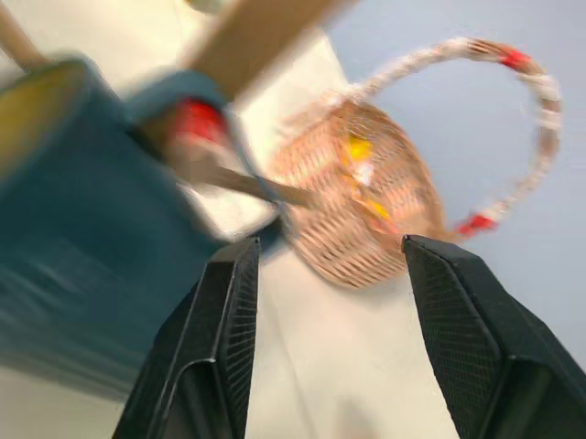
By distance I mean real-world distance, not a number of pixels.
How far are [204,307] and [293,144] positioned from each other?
0.311 metres

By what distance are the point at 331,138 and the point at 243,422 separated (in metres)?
0.277

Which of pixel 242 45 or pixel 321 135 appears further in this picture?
pixel 321 135

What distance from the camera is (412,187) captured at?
0.414 m

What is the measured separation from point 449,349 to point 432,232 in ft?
1.124

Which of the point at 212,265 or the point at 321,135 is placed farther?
the point at 321,135

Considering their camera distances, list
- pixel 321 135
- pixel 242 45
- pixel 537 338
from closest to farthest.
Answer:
pixel 537 338, pixel 242 45, pixel 321 135

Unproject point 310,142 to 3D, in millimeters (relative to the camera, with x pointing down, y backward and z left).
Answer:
(-73, -343, -21)

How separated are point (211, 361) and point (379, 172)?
0.403 m

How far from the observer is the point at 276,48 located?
11.3 centimetres

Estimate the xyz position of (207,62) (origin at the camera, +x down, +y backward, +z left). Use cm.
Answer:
(-5.1, -11.7, 2.6)

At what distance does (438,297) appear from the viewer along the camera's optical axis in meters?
0.079

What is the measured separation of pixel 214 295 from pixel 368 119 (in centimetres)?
36.8

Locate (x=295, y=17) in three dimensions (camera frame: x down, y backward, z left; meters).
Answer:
(-0.060, -0.107, -0.002)

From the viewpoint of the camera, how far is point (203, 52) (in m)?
0.115

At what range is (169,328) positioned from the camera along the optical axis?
0.064m

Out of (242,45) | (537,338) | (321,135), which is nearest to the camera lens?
(537,338)

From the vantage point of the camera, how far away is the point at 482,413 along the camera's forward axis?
6.3 cm

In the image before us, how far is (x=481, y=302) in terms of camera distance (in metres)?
0.065

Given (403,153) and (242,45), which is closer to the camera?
(242,45)

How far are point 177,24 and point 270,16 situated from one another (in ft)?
1.227

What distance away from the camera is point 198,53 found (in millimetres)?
116

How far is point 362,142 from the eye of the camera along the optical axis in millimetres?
407
